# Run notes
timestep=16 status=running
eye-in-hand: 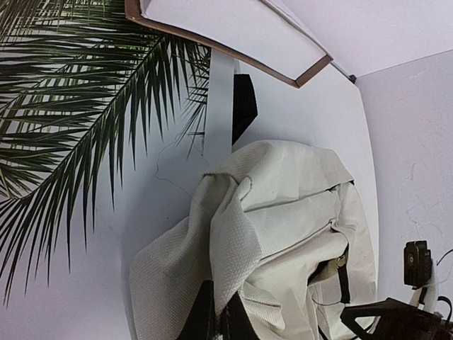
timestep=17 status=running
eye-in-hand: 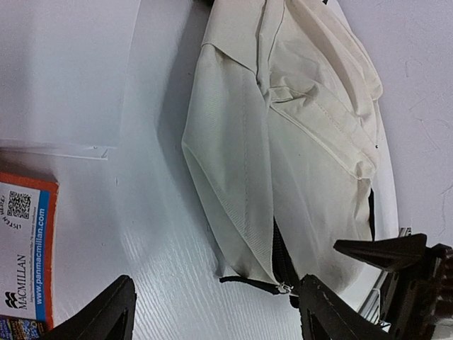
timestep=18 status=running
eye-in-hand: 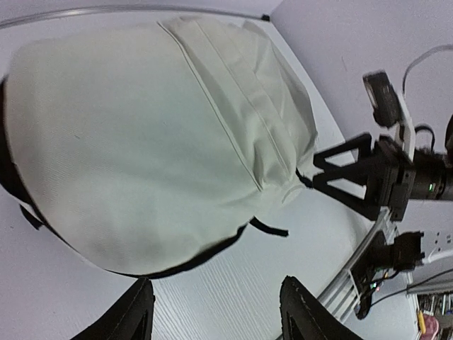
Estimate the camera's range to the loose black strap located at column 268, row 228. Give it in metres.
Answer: Roughly 0.406 metres
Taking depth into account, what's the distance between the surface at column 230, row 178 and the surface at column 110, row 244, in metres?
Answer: Roughly 0.121 metres
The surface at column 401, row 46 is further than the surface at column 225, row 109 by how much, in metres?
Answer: Roughly 0.212 metres
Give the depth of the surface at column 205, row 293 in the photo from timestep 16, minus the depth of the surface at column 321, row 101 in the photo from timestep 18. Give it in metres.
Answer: -0.588 metres
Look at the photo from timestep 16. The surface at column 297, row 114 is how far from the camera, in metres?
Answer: Roughly 0.304 metres
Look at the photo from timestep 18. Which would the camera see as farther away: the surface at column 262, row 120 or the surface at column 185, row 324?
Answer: The surface at column 185, row 324
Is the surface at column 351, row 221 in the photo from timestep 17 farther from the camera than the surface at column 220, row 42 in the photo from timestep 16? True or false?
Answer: True
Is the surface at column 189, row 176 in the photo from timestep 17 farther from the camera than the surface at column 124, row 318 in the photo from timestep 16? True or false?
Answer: True
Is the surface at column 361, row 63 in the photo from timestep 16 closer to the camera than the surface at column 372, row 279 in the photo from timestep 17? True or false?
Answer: False
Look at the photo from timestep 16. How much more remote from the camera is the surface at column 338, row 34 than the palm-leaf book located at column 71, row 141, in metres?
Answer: Roughly 0.314 metres
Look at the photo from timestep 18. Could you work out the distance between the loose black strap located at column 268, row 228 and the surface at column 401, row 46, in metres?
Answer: Roughly 0.570 metres
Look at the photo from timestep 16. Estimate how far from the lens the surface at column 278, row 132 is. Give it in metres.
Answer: Roughly 0.268 metres
